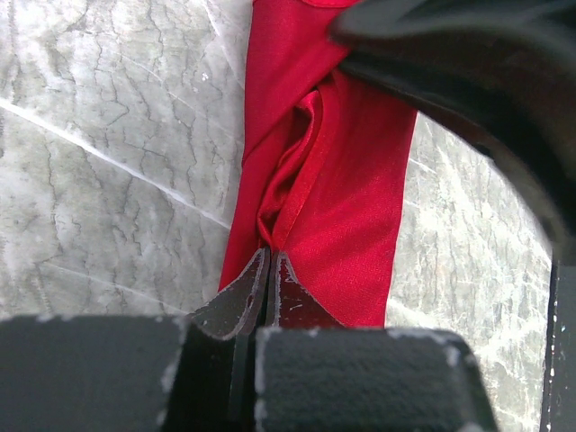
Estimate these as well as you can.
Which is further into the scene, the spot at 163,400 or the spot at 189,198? The spot at 189,198, by depth.
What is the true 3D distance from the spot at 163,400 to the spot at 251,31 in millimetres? Straight line: 149 mm.
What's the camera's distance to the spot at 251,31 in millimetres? About 146 mm.
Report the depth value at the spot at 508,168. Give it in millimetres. I'd say 107 mm.
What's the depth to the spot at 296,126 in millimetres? I'd say 151 mm.
